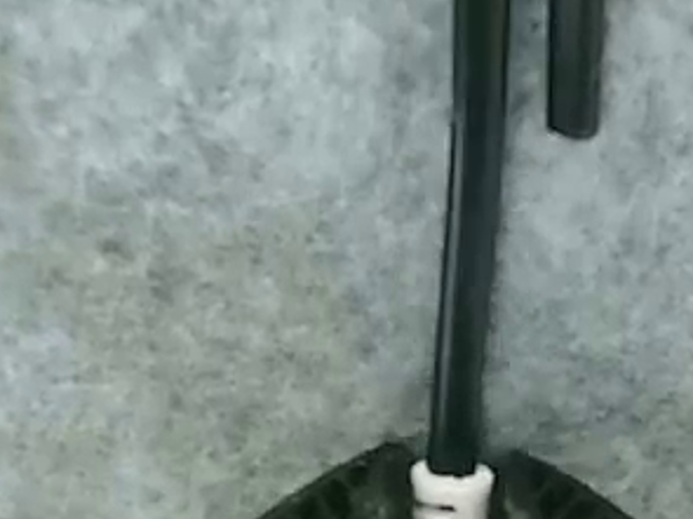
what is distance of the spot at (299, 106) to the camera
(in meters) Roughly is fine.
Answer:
approx. 0.11 m
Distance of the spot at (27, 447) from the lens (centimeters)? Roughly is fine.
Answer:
approx. 13 cm
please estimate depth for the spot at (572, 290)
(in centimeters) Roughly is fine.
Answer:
approx. 12 cm
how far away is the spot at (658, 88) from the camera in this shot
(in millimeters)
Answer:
approx. 108 mm
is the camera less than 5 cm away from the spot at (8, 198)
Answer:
no
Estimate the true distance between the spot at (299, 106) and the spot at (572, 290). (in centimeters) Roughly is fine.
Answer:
approx. 4 cm
